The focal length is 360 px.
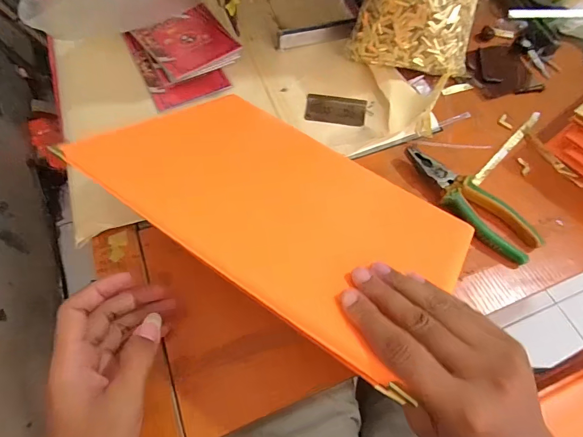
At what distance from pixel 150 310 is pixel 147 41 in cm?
39.4

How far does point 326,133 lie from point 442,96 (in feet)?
0.61

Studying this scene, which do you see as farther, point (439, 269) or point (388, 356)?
point (439, 269)

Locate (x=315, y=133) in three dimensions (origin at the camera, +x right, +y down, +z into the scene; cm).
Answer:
(3.1, -11.0, 47.1)

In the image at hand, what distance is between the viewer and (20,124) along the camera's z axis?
127.0 cm

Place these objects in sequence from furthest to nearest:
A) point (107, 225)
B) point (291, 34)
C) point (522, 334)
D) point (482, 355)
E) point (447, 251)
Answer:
point (522, 334), point (291, 34), point (107, 225), point (447, 251), point (482, 355)

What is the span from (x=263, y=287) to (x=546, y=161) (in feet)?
1.36

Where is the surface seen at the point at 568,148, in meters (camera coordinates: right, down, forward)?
(0.331, -0.084, 0.436)

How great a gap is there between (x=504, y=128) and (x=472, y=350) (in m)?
0.37

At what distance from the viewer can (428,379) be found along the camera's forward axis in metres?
0.21

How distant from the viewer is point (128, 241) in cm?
39.8

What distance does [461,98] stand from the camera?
51.3 centimetres

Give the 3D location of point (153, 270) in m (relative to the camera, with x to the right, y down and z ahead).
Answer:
(-0.142, 0.054, 0.378)

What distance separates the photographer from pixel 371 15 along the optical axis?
0.47 meters

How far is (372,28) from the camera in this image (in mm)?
479

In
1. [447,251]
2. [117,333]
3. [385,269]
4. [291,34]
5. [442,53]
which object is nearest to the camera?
[385,269]

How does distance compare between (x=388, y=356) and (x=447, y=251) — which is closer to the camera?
(x=388, y=356)

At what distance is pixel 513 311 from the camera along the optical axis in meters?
1.31

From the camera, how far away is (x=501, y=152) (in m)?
0.46

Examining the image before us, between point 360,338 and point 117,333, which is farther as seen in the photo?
point 117,333

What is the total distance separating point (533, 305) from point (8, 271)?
159.7 cm

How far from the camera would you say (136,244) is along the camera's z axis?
0.40 meters

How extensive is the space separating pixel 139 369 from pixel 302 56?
1.527 feet
